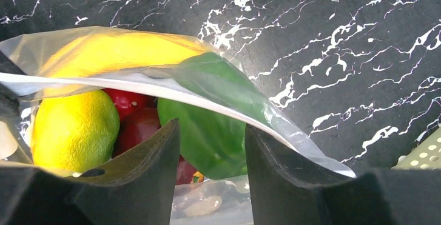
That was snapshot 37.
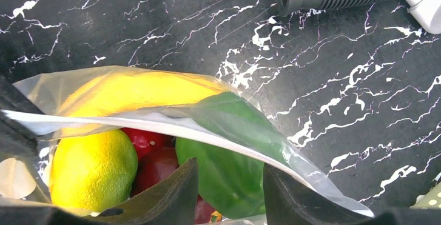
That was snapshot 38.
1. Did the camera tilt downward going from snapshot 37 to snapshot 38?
no
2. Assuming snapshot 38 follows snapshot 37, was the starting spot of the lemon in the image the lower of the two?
no
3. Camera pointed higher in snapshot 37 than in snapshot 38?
no
